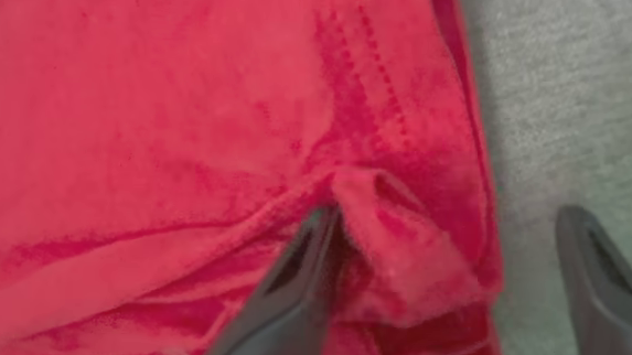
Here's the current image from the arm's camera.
Of the two, the spot at pixel (482, 133) and the spot at pixel (42, 53), which one is farther back?
The spot at pixel (42, 53).

Of the two, the spot at pixel (183, 141) and the spot at pixel (306, 250), which one is farther back?
The spot at pixel (183, 141).

quick q: the spot at pixel (466, 56) under 5.1 centimetres from the cam?
No.

is the spot at pixel (265, 129) closer than 20 centimetres to the camera
Yes.

Tell me the distance between the camera and the spot at pixel (518, 28). Report lengths in centimeters. A rough figure will do. Don't use digits.
Ten centimetres.

What distance is there between the spot at pixel (482, 133) and the spot at pixel (42, 53)? Report lengths in centimeters. A rough figure will do. Don't use digits.
Ten centimetres.

